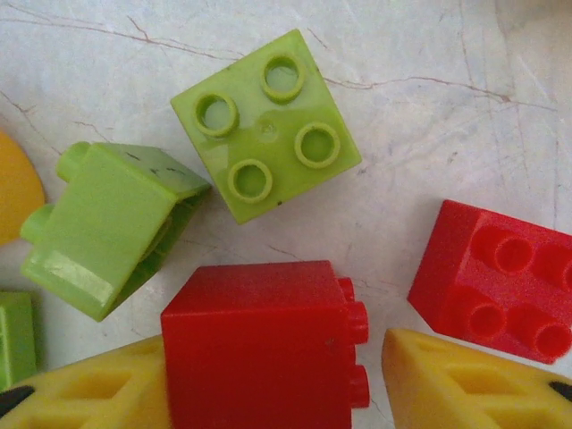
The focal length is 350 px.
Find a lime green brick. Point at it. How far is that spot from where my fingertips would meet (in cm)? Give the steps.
Where the fingertips would meet: at (287, 348), depth ≈ 9.3 cm
Lime green brick: at (264, 127), depth ≈ 7.5 cm
Ahead = object depth − fingertip depth = 7.5 − 9.3 = -1.8 cm
Right of the fingertips ≈ -0.5 cm
Down from the fingertips ≈ -5.4 cm
Distance = √(ahead² + right² + down²) = √((-1.8)² + (-0.5)² + (-5.4)²) = 5.7 cm
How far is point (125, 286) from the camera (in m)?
0.080
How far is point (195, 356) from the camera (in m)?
0.070
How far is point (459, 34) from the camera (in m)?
0.090
